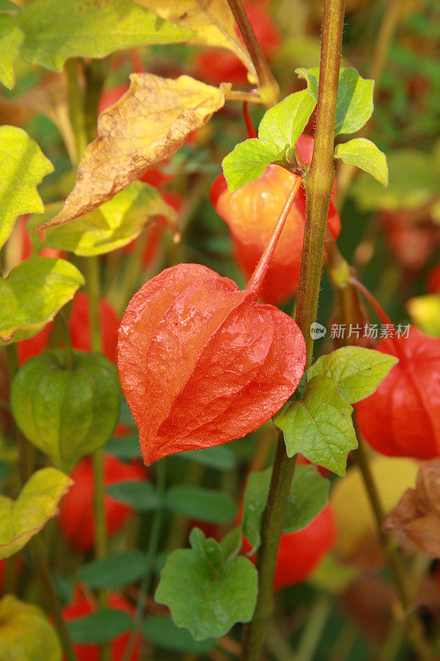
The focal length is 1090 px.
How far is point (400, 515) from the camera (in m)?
0.35
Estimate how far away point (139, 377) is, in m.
0.28
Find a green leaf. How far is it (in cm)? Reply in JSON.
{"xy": [107, 222], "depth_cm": 33.3}
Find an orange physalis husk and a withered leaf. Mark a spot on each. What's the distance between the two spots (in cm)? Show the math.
Orange physalis husk: pixel (205, 356), depth ≈ 27.3 cm
Withered leaf: pixel (138, 136), depth ≈ 29.0 cm
Gap in the image plane ≈ 6.1 cm
Depth gap = 29.0 - 27.3 = 1.7 cm
Total distance = √(gap in the image plane² + depth gap²) = √(6.1² + 1.7²) = 6.3 cm
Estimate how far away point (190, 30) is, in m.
0.33
